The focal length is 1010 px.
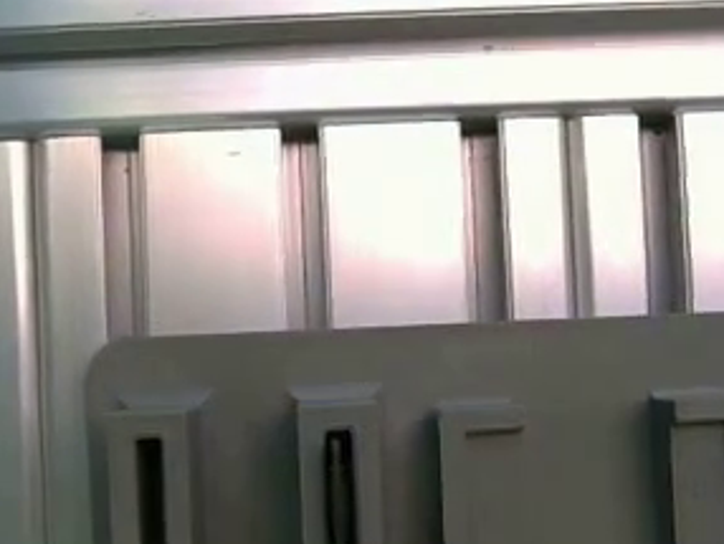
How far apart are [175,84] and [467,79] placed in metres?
0.064

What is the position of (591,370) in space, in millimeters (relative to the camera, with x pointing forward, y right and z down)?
(215, 48, 21)

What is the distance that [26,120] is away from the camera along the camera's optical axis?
0.216 m

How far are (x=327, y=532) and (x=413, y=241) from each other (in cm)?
6.7

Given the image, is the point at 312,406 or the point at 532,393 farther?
the point at 532,393

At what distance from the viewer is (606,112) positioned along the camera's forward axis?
0.745ft

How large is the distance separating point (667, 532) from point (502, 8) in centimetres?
11.7

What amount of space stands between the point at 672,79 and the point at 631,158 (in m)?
0.020

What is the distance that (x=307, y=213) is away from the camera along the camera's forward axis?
0.223 m

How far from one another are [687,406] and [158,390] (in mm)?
109

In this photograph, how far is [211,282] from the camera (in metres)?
0.217

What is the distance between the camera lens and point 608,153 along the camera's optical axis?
0.740 ft

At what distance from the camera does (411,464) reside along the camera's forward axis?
0.692 feet

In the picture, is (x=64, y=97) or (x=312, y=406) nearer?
(x=312, y=406)

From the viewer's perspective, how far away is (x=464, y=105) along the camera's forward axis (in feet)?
0.733

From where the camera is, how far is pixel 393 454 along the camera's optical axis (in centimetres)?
21.1

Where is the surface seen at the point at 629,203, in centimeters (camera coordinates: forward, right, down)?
(22.5, 5.8, -1.5)

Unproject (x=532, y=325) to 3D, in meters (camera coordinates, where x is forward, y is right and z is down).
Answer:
(0.215, 0.036, 0.011)

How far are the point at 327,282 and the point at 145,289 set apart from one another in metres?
0.040

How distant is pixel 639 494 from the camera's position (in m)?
0.214
